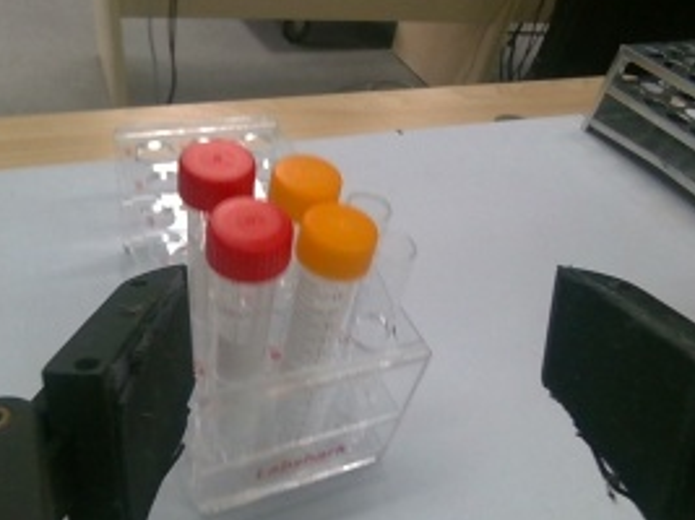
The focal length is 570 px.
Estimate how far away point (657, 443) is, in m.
0.076
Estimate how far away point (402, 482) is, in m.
0.232
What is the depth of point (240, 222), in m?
0.141
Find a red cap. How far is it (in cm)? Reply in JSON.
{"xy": [248, 237], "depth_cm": 13.8}
